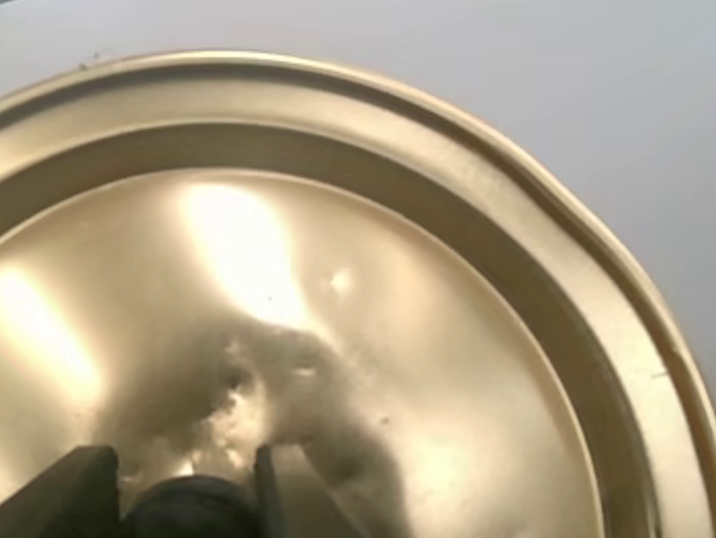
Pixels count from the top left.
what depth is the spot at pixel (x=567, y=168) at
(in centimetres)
about 56.6 cm
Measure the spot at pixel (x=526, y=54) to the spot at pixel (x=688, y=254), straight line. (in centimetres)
about 19.1 cm
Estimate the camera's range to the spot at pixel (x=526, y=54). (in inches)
about 21.7 in
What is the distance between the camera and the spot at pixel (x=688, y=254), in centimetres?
about 60.3 cm
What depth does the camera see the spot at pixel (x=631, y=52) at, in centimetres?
about 57.7 cm
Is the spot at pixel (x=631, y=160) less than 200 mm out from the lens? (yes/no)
no
